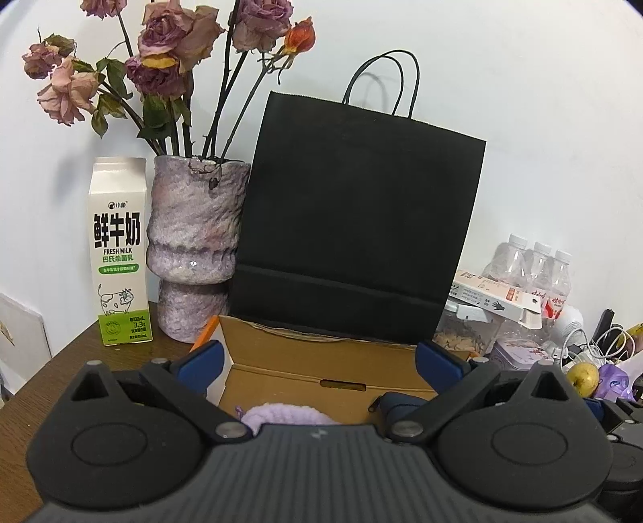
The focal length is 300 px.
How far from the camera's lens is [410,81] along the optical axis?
14.50 inches

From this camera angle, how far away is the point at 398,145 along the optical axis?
296 millimetres

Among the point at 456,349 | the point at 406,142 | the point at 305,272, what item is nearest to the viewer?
the point at 406,142

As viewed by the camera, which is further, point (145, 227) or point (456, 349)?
point (456, 349)

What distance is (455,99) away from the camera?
1.221 ft

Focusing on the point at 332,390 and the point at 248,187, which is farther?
the point at 332,390

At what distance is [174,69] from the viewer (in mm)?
197

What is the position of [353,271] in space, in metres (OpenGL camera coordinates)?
(0.038, -0.004, -0.336)

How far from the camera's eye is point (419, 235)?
1.047 ft

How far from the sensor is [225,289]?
1.223 feet

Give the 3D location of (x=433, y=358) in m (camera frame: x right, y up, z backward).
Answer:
(0.049, -0.038, -0.118)

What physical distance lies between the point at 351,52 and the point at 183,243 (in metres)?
0.35

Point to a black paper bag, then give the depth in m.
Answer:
(357, 225), 0.322 m

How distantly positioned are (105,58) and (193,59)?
0.517 feet

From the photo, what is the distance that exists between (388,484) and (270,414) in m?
0.20

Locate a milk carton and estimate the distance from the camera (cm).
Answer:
[119,249], 28.9 cm

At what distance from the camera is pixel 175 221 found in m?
0.31

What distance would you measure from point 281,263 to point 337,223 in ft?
0.25

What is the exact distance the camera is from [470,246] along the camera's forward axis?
0.44 meters
